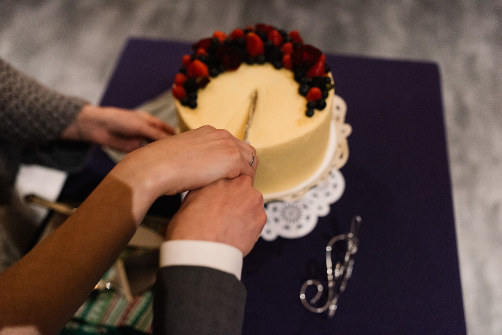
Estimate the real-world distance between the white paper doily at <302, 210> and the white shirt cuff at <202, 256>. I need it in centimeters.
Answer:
~27.9 cm
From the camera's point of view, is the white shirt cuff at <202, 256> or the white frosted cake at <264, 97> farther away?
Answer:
The white frosted cake
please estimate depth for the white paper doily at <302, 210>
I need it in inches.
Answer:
~26.7 in
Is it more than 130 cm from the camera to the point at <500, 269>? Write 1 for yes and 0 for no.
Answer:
0
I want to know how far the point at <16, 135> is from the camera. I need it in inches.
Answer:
~26.9 in
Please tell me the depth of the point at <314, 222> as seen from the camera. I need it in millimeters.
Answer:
~670 mm
